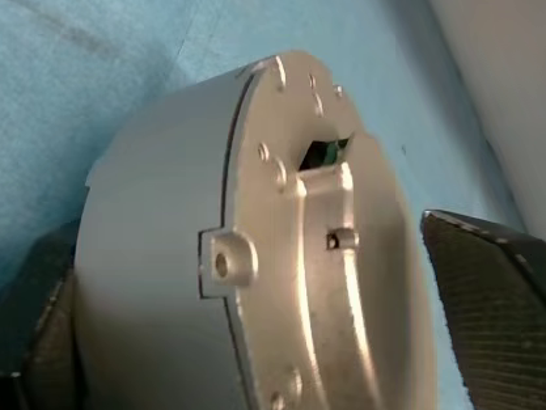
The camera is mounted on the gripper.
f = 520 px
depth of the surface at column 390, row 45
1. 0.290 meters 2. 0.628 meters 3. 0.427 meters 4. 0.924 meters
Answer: 1.
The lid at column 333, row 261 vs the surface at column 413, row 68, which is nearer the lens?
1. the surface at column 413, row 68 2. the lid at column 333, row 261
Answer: 2.
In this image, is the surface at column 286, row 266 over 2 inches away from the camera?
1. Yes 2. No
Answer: 1.
